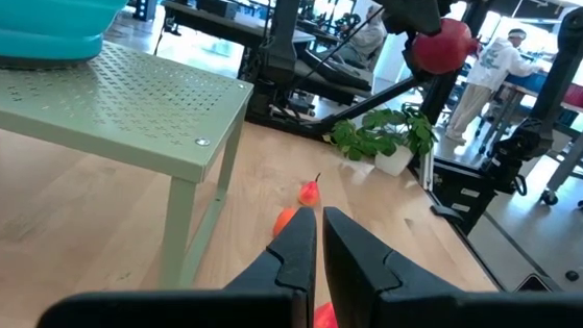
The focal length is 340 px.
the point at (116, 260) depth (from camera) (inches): 12
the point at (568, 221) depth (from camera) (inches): 137
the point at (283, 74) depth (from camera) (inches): 28
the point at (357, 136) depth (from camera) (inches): 27
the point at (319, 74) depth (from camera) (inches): 44
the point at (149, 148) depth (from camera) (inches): 7
